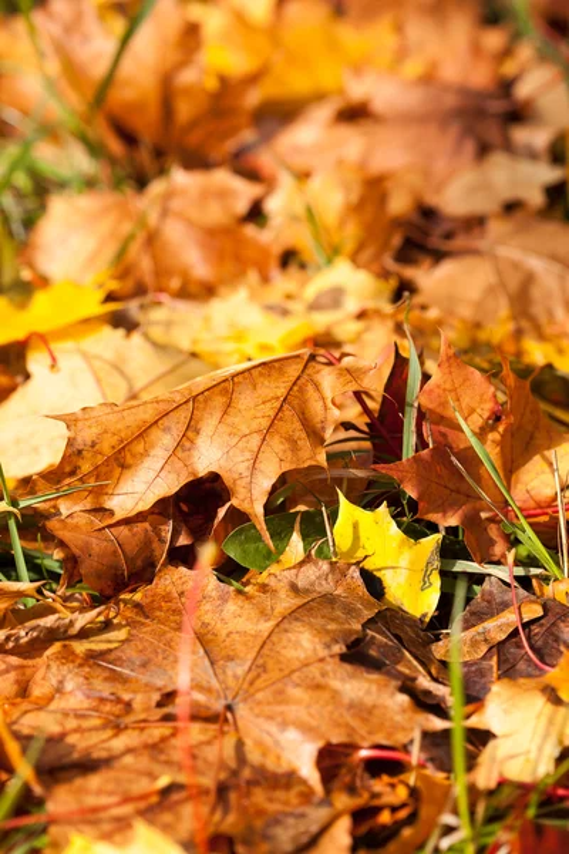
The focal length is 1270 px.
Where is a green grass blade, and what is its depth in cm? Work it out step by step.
Pixel: (509, 498)
Edges: (451, 400), (556, 577)
Size in the image = sqrt((556 - 451)^2 + (577 - 400)^2) = 206 px
Physical size ≈ 7.3 cm
Distance = focal length * physical size / size in the image = 1270 * 7.3 / 206 = 45.0 cm
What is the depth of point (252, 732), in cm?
39.5
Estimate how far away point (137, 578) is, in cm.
46.9
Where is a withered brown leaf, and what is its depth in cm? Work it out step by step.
Pixel: (232, 696)
Edges: (14, 730), (390, 679)
Size in the image = sqrt((390 - 14)^2 + (730 - 679)^2) = 379 px
Physical size ≈ 12.1 cm
Distance = focal length * physical size / size in the image = 1270 * 12.1 / 379 = 40.5 cm
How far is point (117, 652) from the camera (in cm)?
42.5
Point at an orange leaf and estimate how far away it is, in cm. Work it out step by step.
Pixel: (211, 433)
Edges: (43, 484), (384, 382)
Size in the image = sqrt((384 - 43)^2 + (484 - 382)^2) = 356 px
Physical size ≈ 12.9 cm
Distance = focal length * physical size / size in the image = 1270 * 12.9 / 356 = 46.0 cm
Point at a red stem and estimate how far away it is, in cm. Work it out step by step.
Pixel: (519, 619)
Edges: (508, 552), (541, 669)
Size in the image = sqrt((541 - 508)^2 + (669 - 552)^2) = 122 px
Physical size ≈ 4.0 cm
Distance = focal length * physical size / size in the image = 1270 * 4.0 / 122 = 41.6 cm
